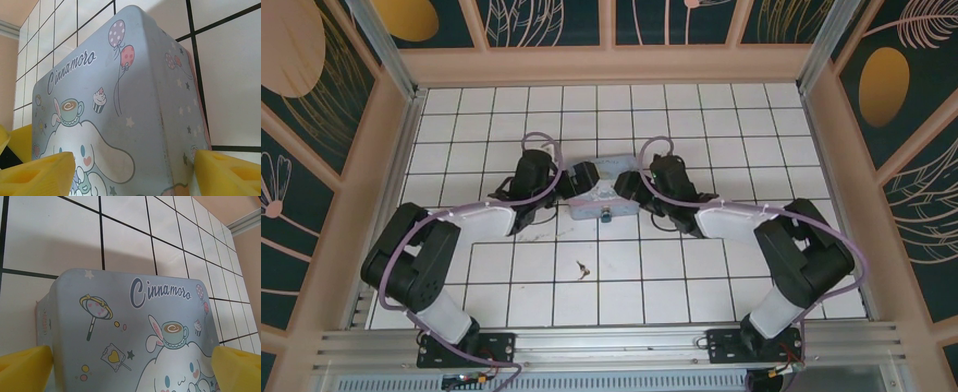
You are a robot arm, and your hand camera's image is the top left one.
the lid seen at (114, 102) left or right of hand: Left
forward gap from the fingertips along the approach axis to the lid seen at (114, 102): 0.016 meters
